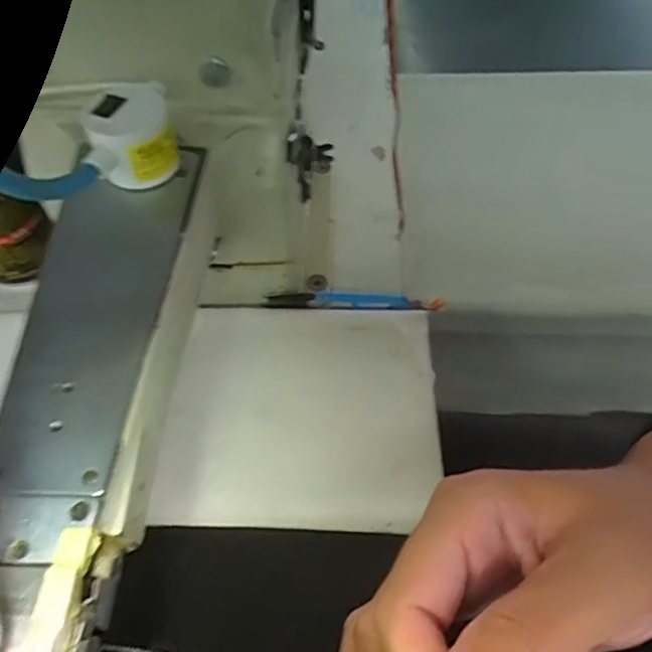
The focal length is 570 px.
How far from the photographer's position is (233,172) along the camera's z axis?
0.985 ft

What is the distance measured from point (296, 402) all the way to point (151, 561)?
118mm

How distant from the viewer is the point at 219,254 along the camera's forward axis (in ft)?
1.161

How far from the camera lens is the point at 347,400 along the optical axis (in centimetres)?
34.7

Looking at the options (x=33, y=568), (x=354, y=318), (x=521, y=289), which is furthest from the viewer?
(x=521, y=289)

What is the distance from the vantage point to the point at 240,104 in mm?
288

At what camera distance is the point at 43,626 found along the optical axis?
0.551ft

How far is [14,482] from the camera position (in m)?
0.193

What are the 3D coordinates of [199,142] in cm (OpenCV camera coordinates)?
(-6.4, -9.3, 28.9)

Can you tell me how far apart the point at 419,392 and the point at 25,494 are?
230 millimetres

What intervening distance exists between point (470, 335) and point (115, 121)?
1.743 feet

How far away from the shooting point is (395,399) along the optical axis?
35.0 cm

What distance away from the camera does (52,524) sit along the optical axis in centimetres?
18.6

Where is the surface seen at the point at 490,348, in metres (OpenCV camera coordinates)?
(0.208, 0.029, 0.719)

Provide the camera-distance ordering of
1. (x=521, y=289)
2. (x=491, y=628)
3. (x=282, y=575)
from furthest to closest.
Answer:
(x=521, y=289) → (x=282, y=575) → (x=491, y=628)

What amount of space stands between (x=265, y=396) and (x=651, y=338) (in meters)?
0.548

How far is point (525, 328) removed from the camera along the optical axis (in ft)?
2.199

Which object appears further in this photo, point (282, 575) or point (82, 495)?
point (282, 575)

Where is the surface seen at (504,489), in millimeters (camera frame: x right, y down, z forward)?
(60, 55, 193)

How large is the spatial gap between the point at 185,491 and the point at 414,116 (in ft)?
2.968

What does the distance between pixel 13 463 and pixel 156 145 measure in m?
0.142

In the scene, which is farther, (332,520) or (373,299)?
(373,299)

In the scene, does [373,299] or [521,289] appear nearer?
[373,299]
